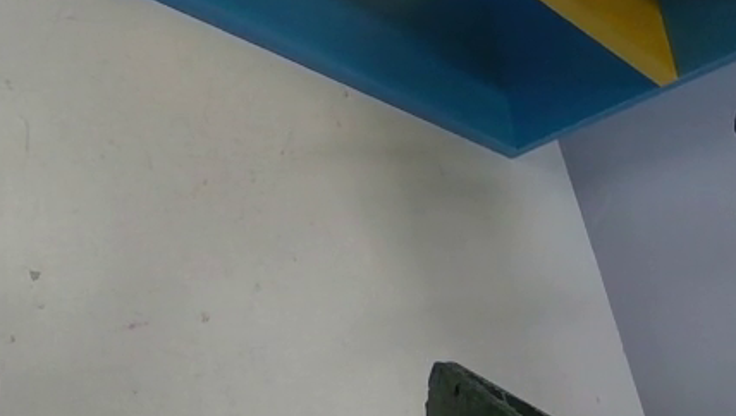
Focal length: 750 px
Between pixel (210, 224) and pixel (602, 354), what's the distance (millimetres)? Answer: Approximately 439 mm.
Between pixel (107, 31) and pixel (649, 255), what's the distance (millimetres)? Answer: Approximately 581 mm.
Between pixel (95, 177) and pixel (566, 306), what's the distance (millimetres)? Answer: Approximately 456 mm.
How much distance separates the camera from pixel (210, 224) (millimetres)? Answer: Approximately 397 mm.
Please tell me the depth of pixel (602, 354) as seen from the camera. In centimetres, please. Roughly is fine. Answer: Approximately 70 cm.
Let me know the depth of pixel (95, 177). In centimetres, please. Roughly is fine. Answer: Approximately 35 cm.
